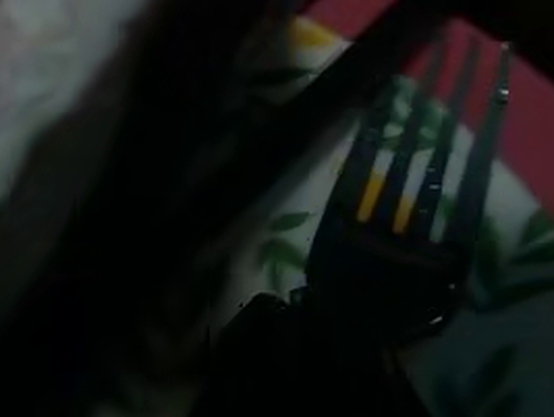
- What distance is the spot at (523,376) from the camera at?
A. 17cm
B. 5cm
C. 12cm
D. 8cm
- C
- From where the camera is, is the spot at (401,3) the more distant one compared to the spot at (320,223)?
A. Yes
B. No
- A
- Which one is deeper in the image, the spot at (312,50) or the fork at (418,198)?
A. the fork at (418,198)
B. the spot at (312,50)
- B
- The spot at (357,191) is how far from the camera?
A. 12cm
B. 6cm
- A
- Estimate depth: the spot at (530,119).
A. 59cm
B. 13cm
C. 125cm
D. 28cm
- B
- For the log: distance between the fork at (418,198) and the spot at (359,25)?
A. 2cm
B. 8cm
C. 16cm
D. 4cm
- D
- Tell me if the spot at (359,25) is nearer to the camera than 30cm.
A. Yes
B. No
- A
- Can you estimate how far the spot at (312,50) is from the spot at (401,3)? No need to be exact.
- 2cm
